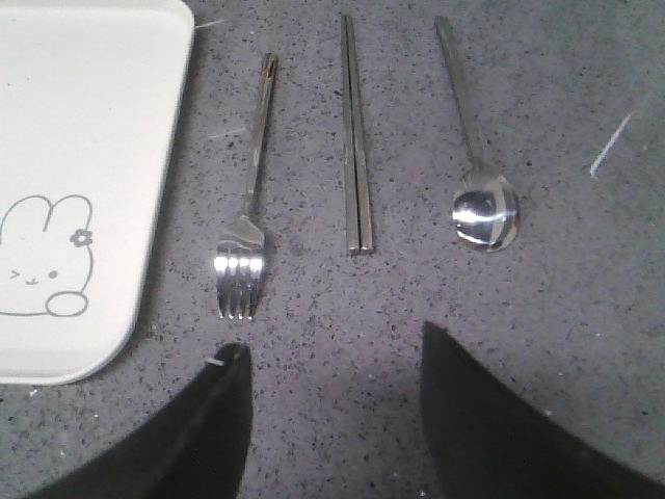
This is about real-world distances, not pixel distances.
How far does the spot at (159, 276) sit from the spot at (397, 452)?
14.7cm
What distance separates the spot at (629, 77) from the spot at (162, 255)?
31.5cm
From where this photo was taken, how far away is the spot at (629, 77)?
34.0cm
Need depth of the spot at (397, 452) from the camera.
23.0cm
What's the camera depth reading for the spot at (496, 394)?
8.6cm
